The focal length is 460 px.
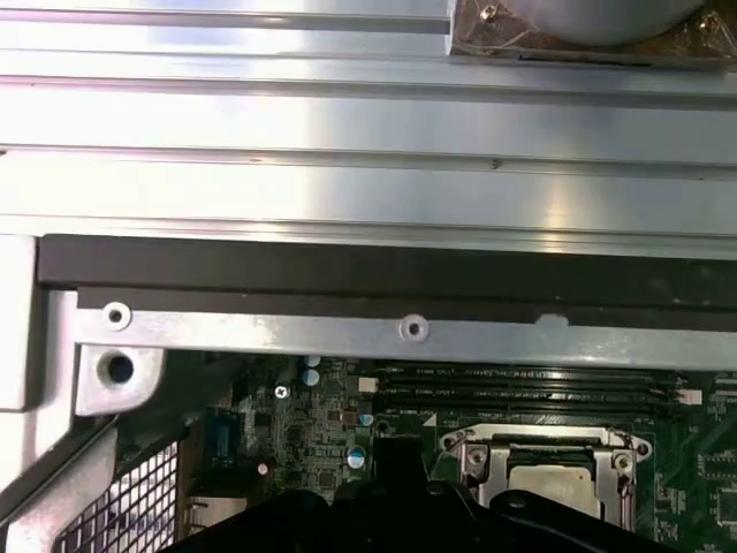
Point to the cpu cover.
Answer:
(553, 484)

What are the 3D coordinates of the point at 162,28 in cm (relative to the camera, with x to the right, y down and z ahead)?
(-11.5, -14.4, 25.6)

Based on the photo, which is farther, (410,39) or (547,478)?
(410,39)

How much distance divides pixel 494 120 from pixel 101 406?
242mm

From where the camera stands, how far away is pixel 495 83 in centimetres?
25.7

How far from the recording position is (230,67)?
0.840ft

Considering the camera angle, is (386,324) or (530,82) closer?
(386,324)

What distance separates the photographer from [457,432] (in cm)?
22.0

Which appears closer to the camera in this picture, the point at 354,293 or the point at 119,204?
the point at 354,293

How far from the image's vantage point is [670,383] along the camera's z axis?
211mm

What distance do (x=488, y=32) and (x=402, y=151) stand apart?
0.259 ft

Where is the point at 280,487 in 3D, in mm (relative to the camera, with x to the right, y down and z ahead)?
(-41, 99, 219)

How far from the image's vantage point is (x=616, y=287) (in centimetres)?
7.5

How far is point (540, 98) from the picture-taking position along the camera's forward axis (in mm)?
257

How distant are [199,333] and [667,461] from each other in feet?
0.783

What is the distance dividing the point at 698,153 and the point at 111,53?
0.336 m

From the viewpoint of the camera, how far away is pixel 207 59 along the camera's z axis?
0.840 ft

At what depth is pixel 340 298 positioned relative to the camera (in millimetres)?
76
